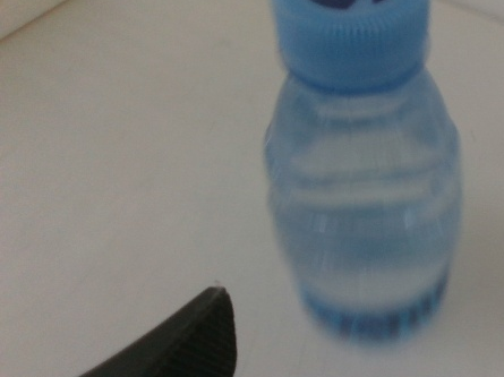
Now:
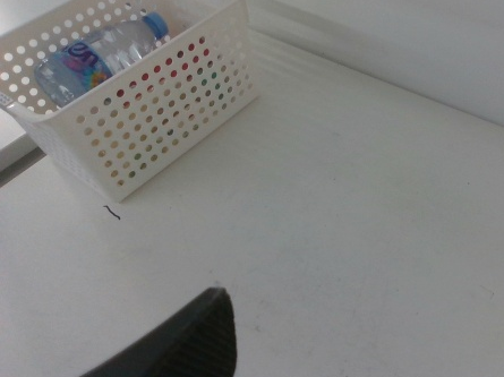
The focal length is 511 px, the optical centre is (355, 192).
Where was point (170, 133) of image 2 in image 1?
out of view
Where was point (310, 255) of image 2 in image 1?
[137, 297]
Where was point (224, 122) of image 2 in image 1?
[25, 26]
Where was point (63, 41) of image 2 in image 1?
out of view
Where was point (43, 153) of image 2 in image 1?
out of view
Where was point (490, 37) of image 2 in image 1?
out of view
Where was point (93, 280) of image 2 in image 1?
out of view
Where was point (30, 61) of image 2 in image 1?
out of view
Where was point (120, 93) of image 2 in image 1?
out of view
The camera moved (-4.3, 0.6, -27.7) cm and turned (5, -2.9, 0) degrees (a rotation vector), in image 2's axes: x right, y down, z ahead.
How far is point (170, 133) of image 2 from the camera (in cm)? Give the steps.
Match in image 1: out of view, so can't triangulate
Depth ≈ 57.8 cm
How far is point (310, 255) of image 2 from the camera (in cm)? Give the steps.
Match in image 1: (137, 297)
Lens distortion: small
With the camera's turn undone = (137, 297) rotated by (-5, 2.9, 0) degrees = (163, 342)
Parallax in x = 163 - 310 = -147 px
Pixels from centre = 163 - 355 = -192 px
Depth = (focal length * move right - pixels from centre * move ahead) / parallax = (511 * (-4.3) - (-192) * (-27.7)) / (-147) = (-2197.3 - 5318.4) / (-147) = -7515.7 / (-147) = 51.1 cm
